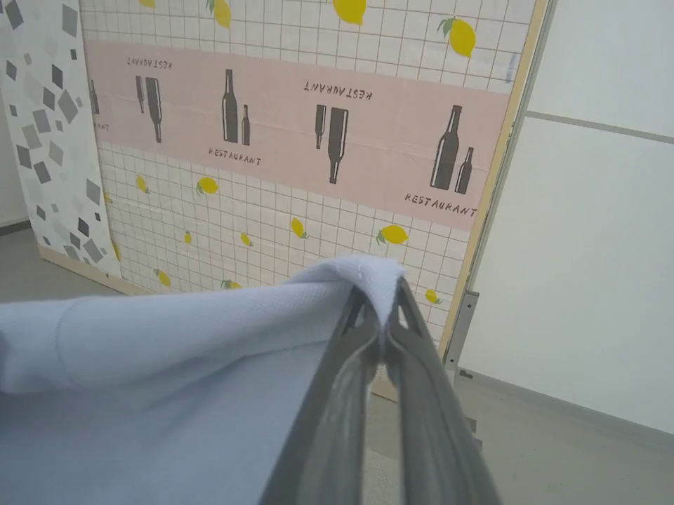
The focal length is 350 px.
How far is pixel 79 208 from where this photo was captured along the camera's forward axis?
4.585 feet

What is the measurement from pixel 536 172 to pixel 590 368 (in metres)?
0.619

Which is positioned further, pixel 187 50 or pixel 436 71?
pixel 187 50

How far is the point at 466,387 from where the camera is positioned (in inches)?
45.22

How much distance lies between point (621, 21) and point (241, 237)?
1080mm

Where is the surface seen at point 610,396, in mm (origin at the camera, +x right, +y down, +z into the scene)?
(831, 441, 968)

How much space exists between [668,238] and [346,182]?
0.810 metres

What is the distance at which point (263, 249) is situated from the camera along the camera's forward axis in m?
1.086

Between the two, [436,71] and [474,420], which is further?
[474,420]

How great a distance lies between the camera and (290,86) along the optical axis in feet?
2.830

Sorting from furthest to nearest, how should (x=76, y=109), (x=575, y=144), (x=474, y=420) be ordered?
(x=76, y=109)
(x=474, y=420)
(x=575, y=144)

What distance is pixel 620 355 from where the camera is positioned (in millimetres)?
914

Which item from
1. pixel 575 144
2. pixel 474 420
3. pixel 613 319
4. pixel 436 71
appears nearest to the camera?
pixel 436 71

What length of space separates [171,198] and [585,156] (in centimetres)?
119.7

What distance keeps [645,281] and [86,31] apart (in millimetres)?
1737

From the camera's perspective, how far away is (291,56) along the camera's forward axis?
83.4cm

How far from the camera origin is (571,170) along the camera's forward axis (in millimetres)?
802

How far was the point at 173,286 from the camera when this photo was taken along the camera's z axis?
52.37 inches

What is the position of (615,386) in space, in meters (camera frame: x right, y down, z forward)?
(0.832, 0.402, 0.950)

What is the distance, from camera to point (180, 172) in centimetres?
111.1

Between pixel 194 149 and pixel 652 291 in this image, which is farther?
pixel 194 149

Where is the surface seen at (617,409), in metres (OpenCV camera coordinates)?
(0.860, 0.484, 0.971)

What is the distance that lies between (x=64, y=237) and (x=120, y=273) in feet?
1.044
